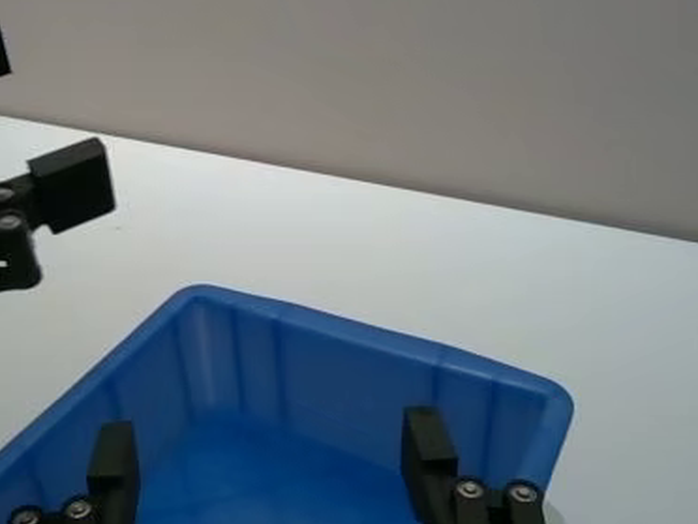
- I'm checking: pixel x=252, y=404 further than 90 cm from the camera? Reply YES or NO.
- NO
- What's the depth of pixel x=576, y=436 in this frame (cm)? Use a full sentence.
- Pixel x=576, y=436 sits 37.2 cm from the camera.
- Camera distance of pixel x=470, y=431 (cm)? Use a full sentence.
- The camera is separated from pixel x=470, y=431 by 31.4 cm.
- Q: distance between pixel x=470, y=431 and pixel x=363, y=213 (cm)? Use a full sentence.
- Measured in 3D, the distance from pixel x=470, y=431 to pixel x=363, y=213 is 26.3 cm.
